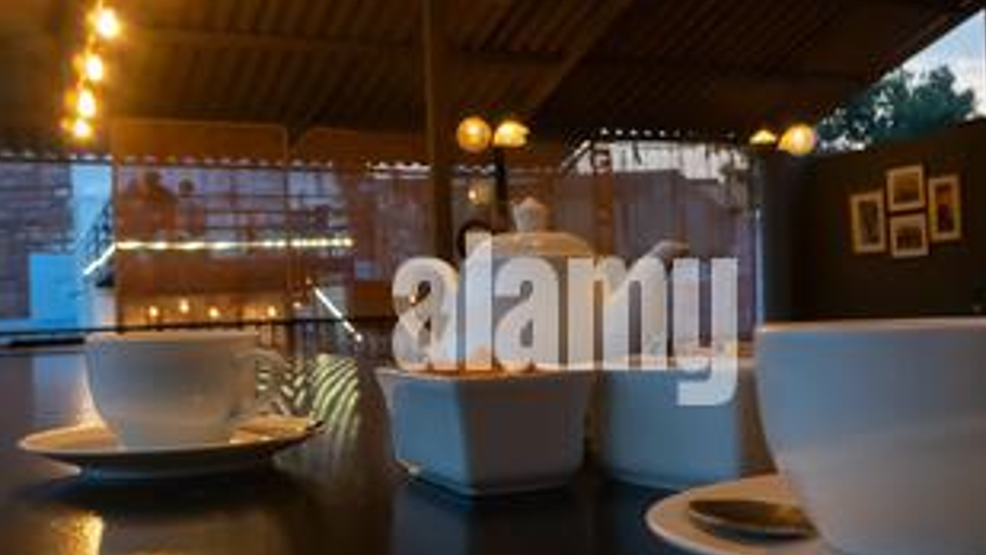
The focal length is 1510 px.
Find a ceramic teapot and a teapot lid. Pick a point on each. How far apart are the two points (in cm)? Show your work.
Ceramic teapot: at (553, 263), depth ≈ 102.0 cm
Teapot lid: at (537, 234), depth ≈ 106.0 cm
Offset across the image ≈ 2.5 cm
Depth offset = 106.0 - 102.0 = 4.0 cm
Distance = sqrt(offset across the image^2 + depth offset^2) = sqrt(2.5^2 + 4.0^2) = 4.7 cm
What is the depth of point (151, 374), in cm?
99.3
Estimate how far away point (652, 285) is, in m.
1.02
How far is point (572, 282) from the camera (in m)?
1.01
